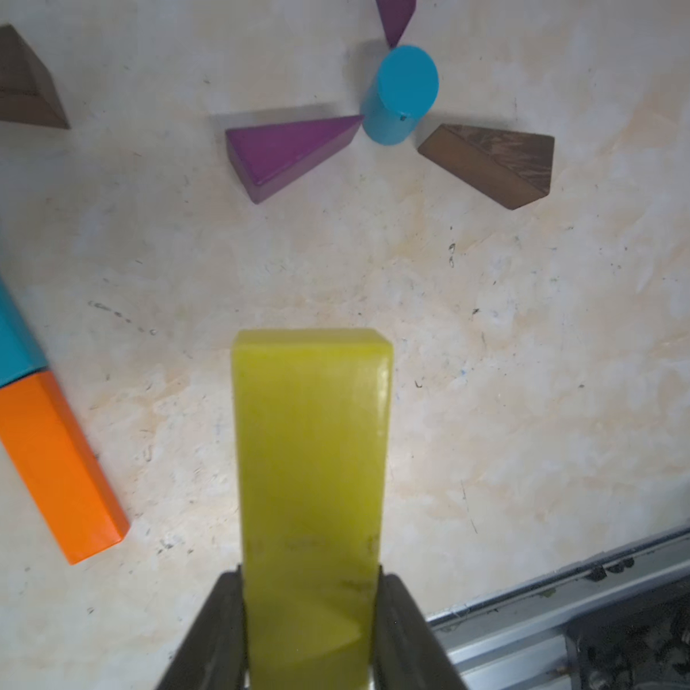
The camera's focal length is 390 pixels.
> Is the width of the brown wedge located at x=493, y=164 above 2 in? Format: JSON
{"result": false}
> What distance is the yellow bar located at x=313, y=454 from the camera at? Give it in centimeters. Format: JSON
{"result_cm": 7.0}
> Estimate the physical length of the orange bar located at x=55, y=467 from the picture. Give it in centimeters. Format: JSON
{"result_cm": 8.8}
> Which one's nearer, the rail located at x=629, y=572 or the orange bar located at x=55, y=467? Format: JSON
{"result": "orange bar"}
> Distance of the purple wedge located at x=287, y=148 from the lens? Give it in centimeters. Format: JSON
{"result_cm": 17.1}
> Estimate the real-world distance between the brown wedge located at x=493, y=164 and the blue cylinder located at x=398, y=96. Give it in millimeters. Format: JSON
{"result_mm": 59}
